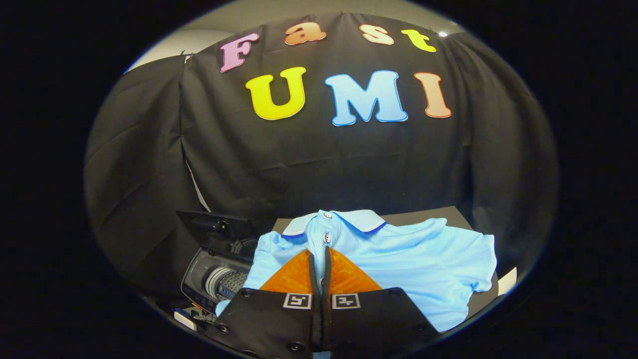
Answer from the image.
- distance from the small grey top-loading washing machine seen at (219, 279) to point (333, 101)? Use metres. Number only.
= 1.040
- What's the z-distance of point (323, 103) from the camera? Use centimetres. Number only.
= 67.3
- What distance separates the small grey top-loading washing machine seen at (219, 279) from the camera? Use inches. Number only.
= 18.4
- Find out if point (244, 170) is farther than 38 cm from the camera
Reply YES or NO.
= YES.
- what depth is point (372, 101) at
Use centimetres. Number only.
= 61.8
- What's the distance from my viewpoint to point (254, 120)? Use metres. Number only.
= 0.728
